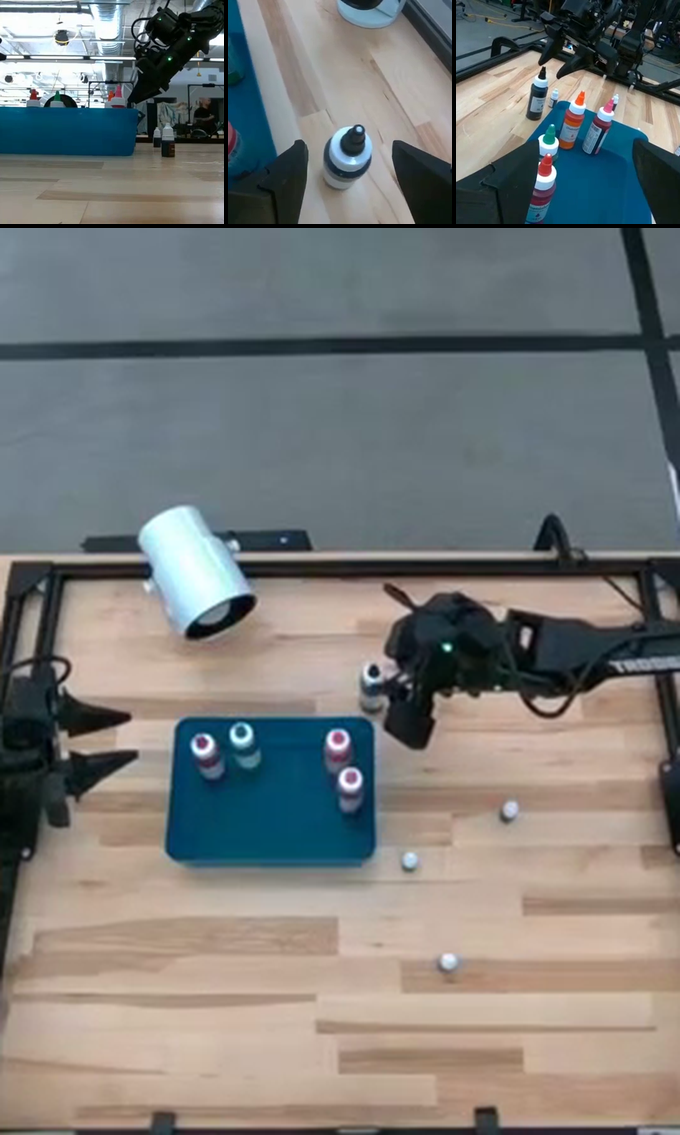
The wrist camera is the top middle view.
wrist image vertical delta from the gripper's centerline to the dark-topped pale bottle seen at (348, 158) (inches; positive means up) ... -0.5
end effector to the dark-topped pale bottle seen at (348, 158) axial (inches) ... 0.4
